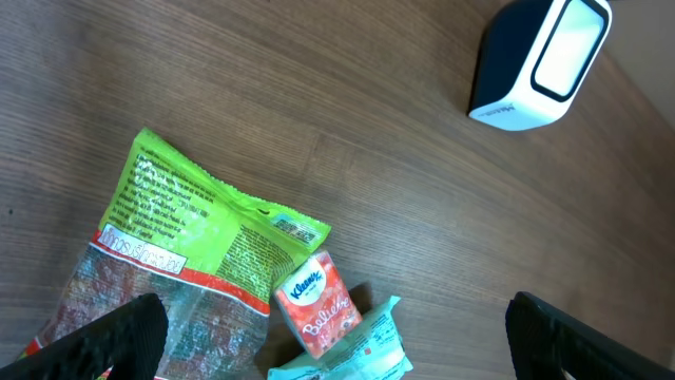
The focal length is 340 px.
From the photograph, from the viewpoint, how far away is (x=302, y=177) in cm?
27.9

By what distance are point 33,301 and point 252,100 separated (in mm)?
185

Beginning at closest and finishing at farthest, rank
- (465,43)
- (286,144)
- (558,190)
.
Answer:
(286,144)
(465,43)
(558,190)

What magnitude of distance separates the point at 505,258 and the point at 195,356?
0.360m

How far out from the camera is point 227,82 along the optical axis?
0.244 metres

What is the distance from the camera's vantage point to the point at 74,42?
201mm

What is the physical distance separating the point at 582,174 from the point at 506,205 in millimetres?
174

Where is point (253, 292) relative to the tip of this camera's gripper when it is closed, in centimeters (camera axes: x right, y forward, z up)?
(-5.4, 12.5, -3.2)

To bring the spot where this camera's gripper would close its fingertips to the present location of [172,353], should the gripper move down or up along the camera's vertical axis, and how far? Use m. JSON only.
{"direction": "down", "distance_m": 0.070}

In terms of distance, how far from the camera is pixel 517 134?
0.409 meters

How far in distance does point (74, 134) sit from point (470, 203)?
14.05 inches

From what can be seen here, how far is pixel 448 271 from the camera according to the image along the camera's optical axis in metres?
0.373

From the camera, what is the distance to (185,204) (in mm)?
204

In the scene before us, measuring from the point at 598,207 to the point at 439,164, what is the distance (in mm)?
349

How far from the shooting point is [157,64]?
22.2 centimetres

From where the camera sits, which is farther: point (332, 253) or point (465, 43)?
point (465, 43)

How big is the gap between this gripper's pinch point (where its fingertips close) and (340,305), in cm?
18.5

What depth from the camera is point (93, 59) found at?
0.675 feet

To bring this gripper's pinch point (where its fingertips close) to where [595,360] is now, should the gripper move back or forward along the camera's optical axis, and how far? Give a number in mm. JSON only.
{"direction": "back", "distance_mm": 31}

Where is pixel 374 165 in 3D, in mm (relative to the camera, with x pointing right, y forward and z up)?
(33, 313, 23)

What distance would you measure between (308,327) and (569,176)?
425 mm

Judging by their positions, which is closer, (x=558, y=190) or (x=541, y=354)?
(x=541, y=354)

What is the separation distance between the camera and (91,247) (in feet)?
0.654

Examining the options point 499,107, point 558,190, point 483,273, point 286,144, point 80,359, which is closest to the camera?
point 80,359

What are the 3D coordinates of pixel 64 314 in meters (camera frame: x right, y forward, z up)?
(-0.158, 0.196, -0.071)

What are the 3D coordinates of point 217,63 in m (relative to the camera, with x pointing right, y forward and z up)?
(-0.085, 0.240, 0.089)

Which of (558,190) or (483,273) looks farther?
(558,190)
